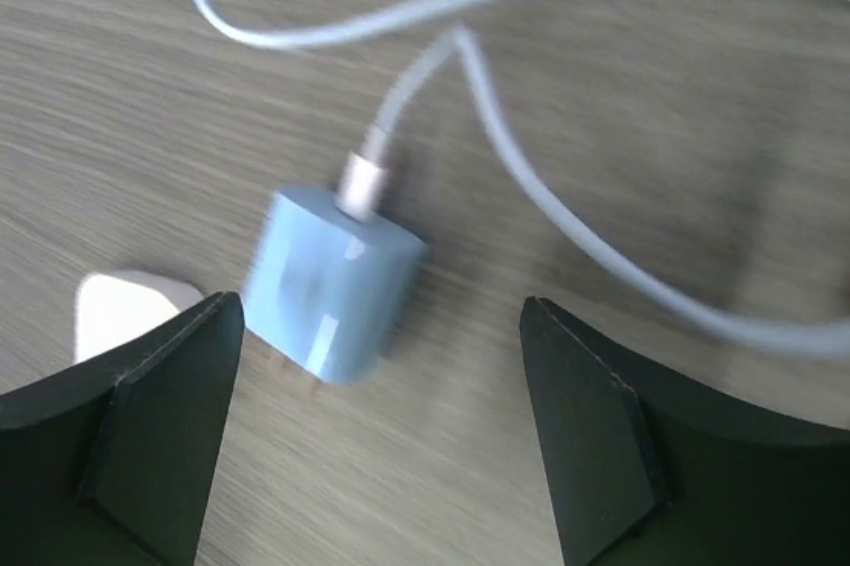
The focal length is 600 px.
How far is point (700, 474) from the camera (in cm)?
6.6
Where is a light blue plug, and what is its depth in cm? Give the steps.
Location: (332, 276)
Edges: (256, 254), (396, 318)
Size in the image = √((396 − 256)² + (318 − 254)²) = 154 px
Physical size ≈ 4.4 cm
Depth = focal length × physical size ÷ size in the image = 600 × 4.4 ÷ 154 = 17.1 cm
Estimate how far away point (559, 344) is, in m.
0.120
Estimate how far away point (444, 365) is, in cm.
17.6
